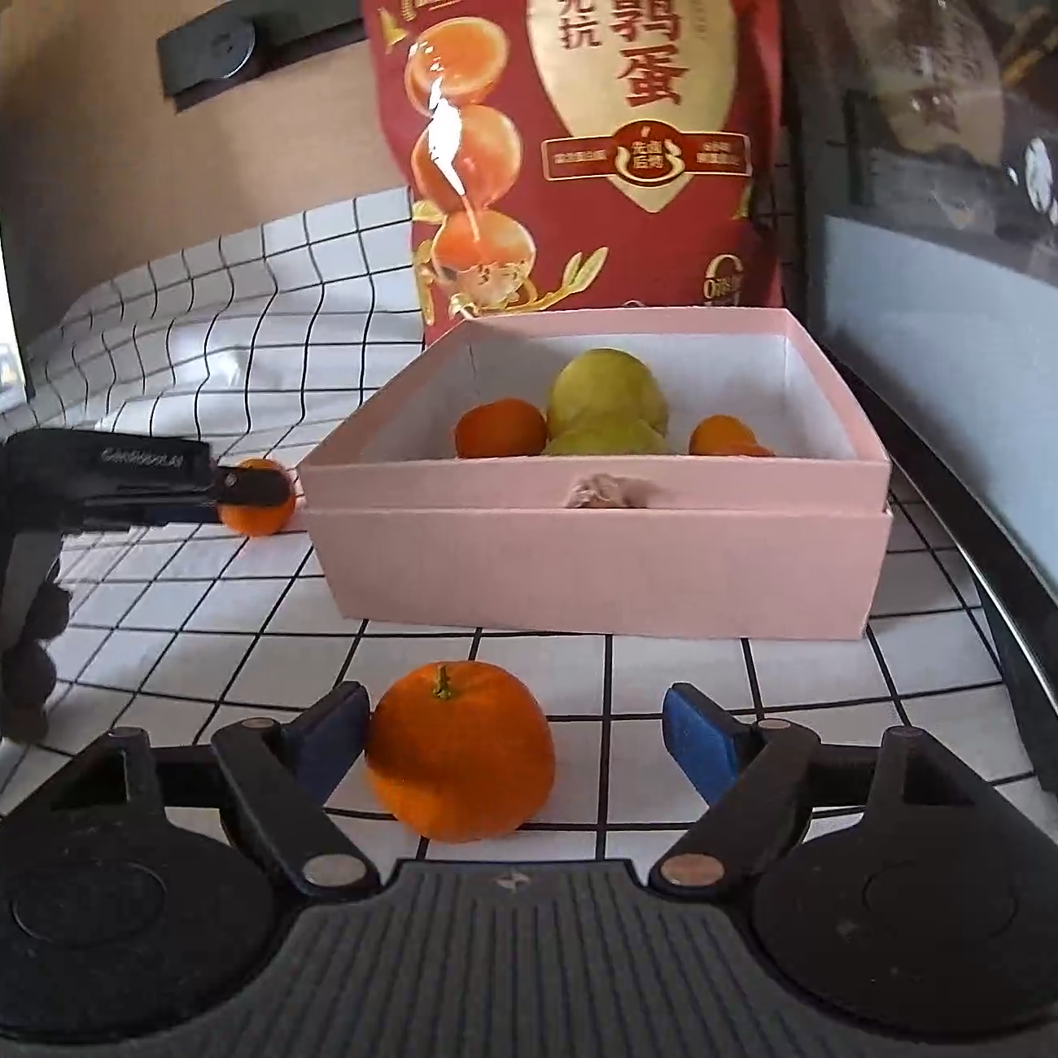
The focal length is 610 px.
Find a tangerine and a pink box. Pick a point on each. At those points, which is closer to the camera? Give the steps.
Tangerine: pixel (461, 762), depth: about 11.9 cm
Pink box: pixel (605, 562), depth: about 19.2 cm
Compare the depths: 11.9 < 19.2
Closer: tangerine
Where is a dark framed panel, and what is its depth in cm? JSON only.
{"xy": [996, 408], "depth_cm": 16.0}
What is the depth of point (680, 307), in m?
0.319
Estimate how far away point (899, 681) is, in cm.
16.8
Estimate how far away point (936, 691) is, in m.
0.161
